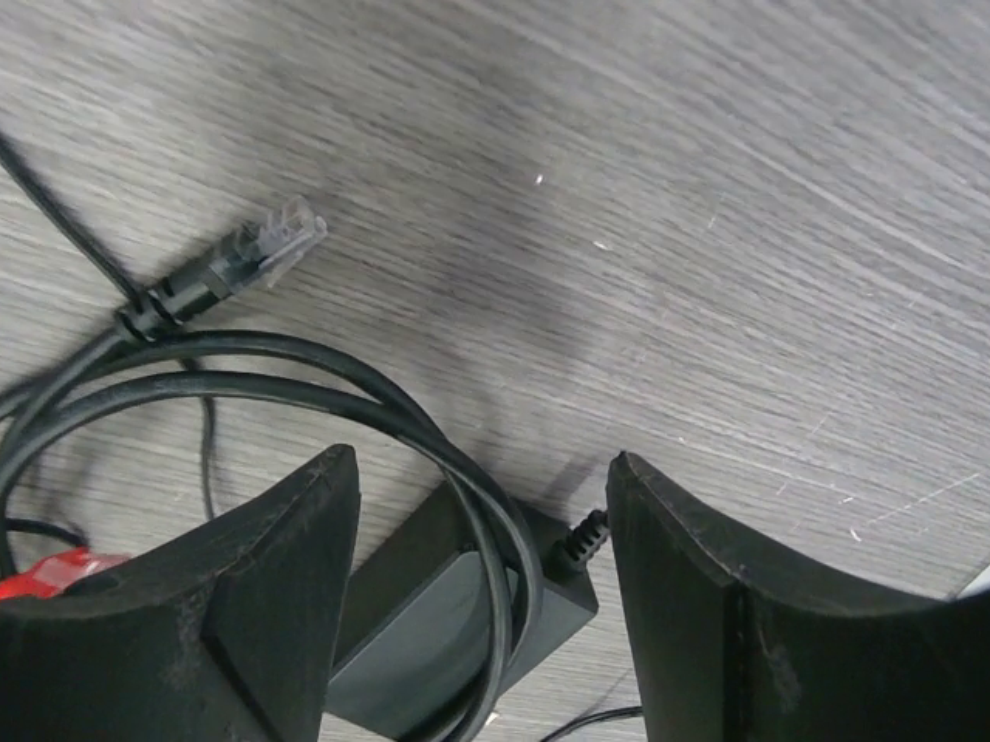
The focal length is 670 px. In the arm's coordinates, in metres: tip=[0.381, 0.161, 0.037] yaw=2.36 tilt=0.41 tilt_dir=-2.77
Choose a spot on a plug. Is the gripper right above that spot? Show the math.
Plug: pixel (263, 248)
Spot straight below the gripper: (481, 460)
Offset right in the image ≈ -0.041 m
Offset up in the image ≈ 0.047 m
Image right, in the arm's axes = (cos(yaw), sin(yaw)) = (cos(2.36), sin(2.36)) = (-0.710, 0.704)
Image up, in the arm's axes = (-sin(yaw), cos(yaw)) = (-0.704, -0.710)
Move = offset right · image right + offset up · image up = -0.041 · (-0.710, 0.704) + 0.047 · (-0.704, -0.710) = (-0.004, -0.062) m
Goal = tip + move = (0.381, 0.161) + (-0.004, -0.062) = (0.377, 0.099) m
Distance to move = √((-0.004)² + (-0.062)²) = 0.062 m
Lined up (within 0.02 m)? 0.062 ≥ 0.02, so no
